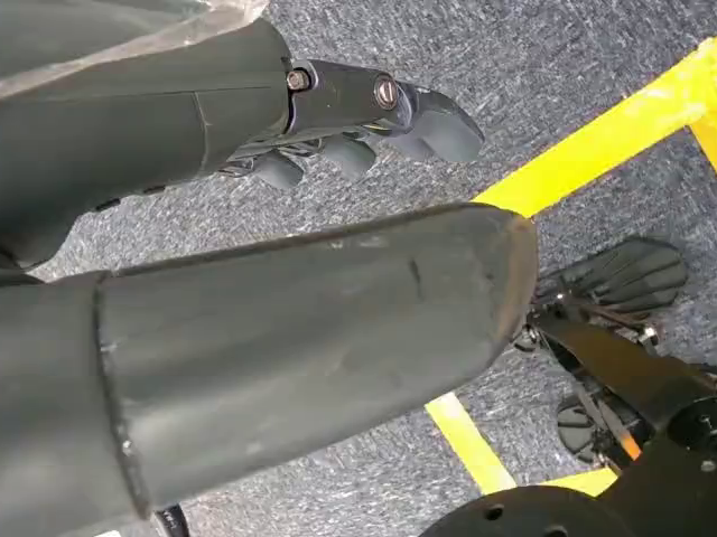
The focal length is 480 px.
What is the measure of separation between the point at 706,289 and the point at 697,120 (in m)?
0.185

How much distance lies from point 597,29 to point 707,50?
104mm

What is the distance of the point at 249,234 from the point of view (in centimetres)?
78.4

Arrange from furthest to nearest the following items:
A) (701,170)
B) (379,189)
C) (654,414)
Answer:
(379,189) → (701,170) → (654,414)

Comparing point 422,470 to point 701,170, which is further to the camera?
point 422,470

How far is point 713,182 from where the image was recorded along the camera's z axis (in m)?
0.494

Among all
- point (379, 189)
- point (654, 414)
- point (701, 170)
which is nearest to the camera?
point (654, 414)

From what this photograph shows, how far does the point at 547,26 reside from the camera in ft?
1.681

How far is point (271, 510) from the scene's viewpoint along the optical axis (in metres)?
0.997

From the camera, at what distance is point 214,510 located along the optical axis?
1.083 m

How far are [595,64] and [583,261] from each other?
219 mm

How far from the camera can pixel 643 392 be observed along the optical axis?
1.008ft

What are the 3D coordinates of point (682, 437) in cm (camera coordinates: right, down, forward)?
(17.2, 9.0, 25.1)

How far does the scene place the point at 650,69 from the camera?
48.6 cm

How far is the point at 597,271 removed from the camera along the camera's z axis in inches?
22.13

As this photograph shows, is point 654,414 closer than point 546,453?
Yes

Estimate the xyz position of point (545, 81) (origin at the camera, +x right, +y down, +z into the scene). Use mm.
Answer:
(207, -208, 530)

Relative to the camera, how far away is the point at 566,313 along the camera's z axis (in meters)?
0.548

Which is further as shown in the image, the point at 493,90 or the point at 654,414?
the point at 493,90

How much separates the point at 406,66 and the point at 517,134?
0.159m

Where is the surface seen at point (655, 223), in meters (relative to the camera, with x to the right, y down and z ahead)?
(0.330, -0.050, 0.528)

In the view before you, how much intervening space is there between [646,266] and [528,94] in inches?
9.32

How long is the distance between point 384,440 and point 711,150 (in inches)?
23.94
